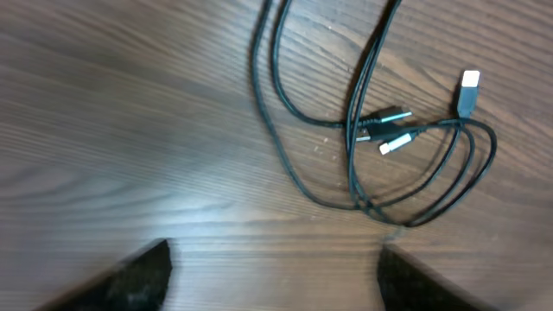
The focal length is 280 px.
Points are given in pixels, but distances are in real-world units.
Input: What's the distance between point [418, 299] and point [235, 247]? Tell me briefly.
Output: distance from point [418, 299] to point [235, 247] is roughly 8.3in
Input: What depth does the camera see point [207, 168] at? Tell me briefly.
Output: Looking through the camera, point [207, 168] is about 8.9in away.
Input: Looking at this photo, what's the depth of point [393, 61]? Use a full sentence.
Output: The distance from the camera to point [393, 61] comes out to 8.9in.
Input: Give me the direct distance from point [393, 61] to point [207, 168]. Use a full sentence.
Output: The vector from point [393, 61] to point [207, 168] has a length of 6.8in.
